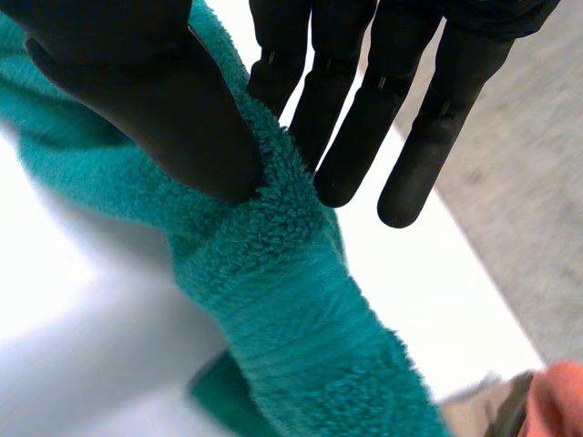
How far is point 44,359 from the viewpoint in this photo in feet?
0.62

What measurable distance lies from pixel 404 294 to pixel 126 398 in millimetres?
318

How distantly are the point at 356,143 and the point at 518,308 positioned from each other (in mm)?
631

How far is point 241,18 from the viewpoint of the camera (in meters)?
0.51

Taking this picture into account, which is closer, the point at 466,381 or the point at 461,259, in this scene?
the point at 466,381

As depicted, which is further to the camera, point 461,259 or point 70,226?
point 461,259

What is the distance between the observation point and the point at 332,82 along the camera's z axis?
127 millimetres

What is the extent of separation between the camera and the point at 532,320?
1.954 ft

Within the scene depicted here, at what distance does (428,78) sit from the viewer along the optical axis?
2.158ft

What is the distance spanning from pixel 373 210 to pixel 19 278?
385 millimetres

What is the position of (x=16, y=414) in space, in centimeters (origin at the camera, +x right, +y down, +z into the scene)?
(-13.2, 9.7, 17.3)

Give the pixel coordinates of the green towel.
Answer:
(283,291)

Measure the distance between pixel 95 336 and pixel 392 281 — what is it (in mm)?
315

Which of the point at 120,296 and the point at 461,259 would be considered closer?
the point at 120,296

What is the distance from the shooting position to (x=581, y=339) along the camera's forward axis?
555 mm

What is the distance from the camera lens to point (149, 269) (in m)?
0.25

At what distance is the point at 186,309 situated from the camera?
0.811 feet

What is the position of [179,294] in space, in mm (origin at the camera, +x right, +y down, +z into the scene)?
(-76, 55, 250)
